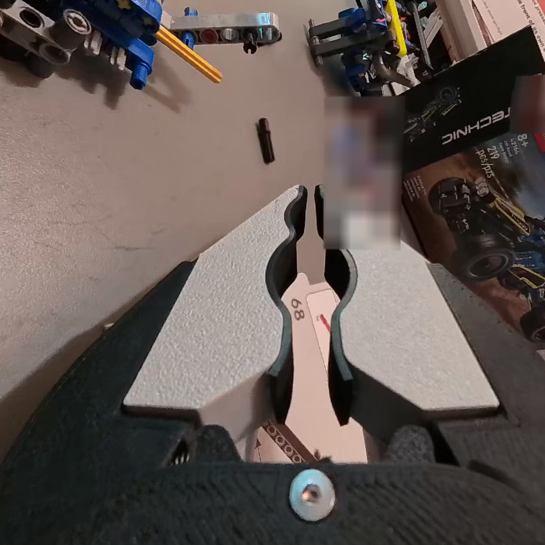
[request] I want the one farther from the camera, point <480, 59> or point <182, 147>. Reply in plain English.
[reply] For point <480, 59> versus point <182, 147>, the deeper object is point <480, 59>.
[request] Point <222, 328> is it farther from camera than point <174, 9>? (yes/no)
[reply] no
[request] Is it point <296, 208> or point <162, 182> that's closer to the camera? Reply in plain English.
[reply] In the comparison between point <296, 208> and point <162, 182>, the closer to the camera is point <296, 208>.
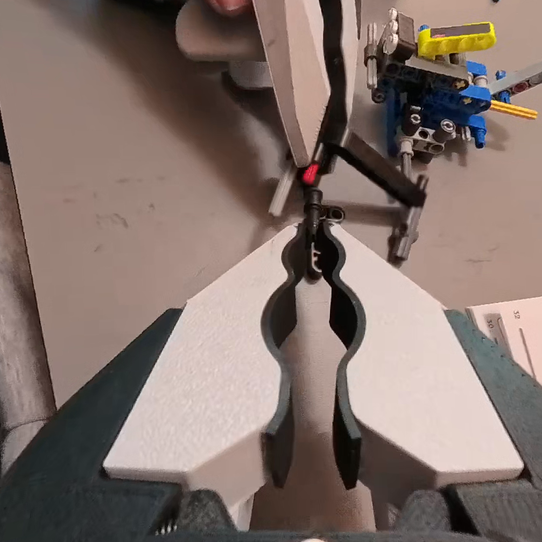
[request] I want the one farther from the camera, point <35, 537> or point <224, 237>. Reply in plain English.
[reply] For point <35, 537> versus point <224, 237>, the deeper object is point <224, 237>.
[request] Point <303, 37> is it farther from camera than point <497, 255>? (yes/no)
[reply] no
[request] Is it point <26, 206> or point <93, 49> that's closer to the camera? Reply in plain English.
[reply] In the comparison between point <26, 206> and point <93, 49>, the closer to the camera is point <26, 206>.
